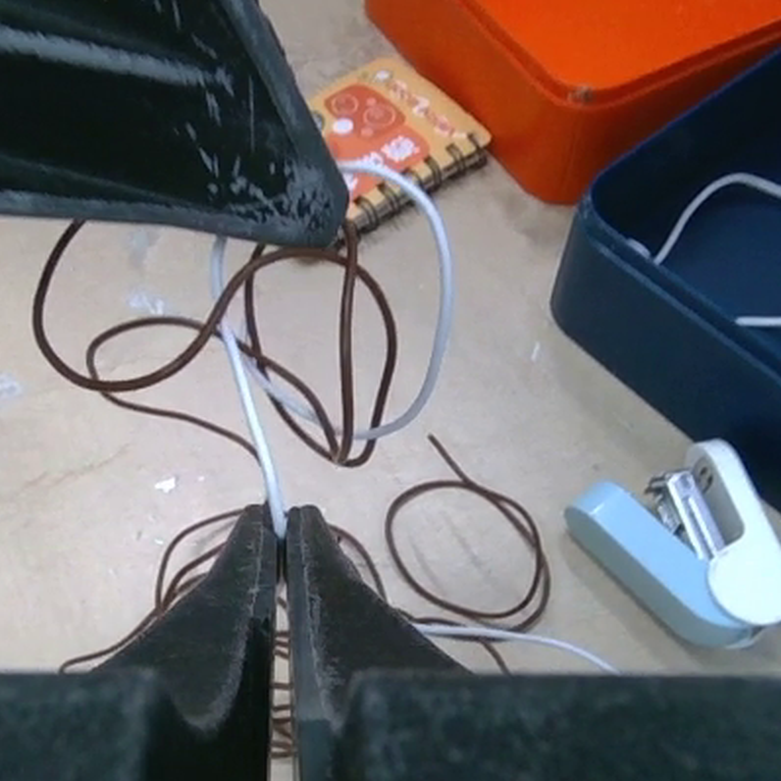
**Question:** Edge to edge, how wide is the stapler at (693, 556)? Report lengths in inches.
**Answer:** That'd be about 1.9 in.

